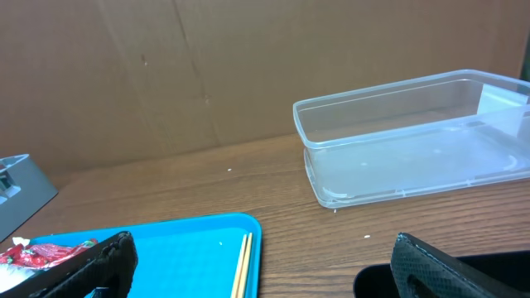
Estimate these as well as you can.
Based on the hand-eye camera, up or down to aim at the chopstick at 242,270?
To face the chopstick at 242,270 head-on, the arm should shift in its camera frame down.
Robot, how far forward along the tool axis is the chopstick at 242,270 from your fingertips?
Looking down the gripper's axis, the fingertips are behind the chopstick at 242,270 by 147mm.
Is the chopstick at 242,270 left or right of the gripper, and by how much?
Measured left/right from the fingertips, the chopstick at 242,270 sits 24mm to the left.
